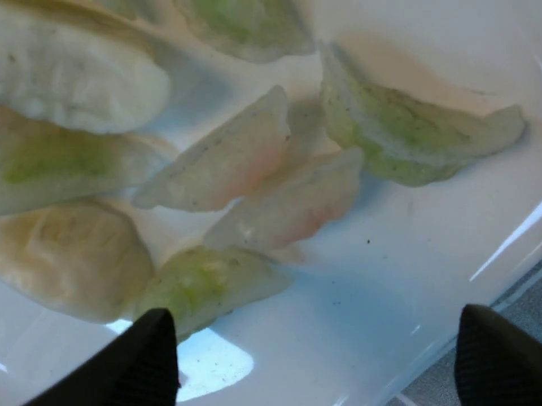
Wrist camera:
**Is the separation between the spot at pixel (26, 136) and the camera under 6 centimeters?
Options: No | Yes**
No

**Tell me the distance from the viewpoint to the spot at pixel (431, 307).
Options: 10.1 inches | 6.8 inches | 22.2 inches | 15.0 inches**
6.8 inches

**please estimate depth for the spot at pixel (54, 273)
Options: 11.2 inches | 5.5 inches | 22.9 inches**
5.5 inches

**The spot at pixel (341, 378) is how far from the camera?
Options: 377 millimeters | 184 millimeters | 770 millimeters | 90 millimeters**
184 millimeters

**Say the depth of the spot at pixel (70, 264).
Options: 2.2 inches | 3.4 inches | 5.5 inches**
5.5 inches

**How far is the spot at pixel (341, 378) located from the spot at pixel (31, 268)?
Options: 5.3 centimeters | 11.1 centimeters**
11.1 centimeters

